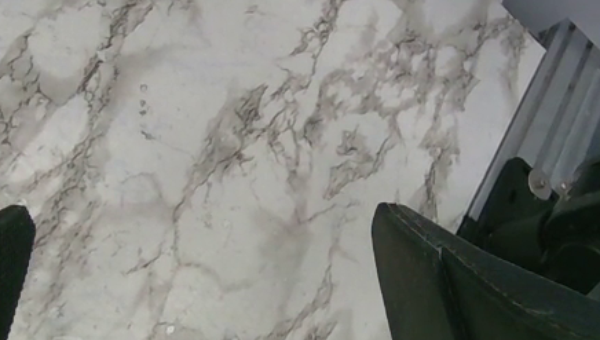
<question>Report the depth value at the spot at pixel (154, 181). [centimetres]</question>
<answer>40.4 cm</answer>
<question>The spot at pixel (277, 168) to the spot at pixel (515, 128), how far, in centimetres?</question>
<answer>27.7 cm</answer>
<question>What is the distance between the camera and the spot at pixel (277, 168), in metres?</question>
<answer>0.459 m</answer>
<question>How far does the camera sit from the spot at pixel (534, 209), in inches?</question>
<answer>22.7 in</answer>
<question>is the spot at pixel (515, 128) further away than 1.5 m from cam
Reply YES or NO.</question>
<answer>NO</answer>
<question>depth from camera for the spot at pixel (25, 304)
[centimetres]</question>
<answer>34.2 cm</answer>
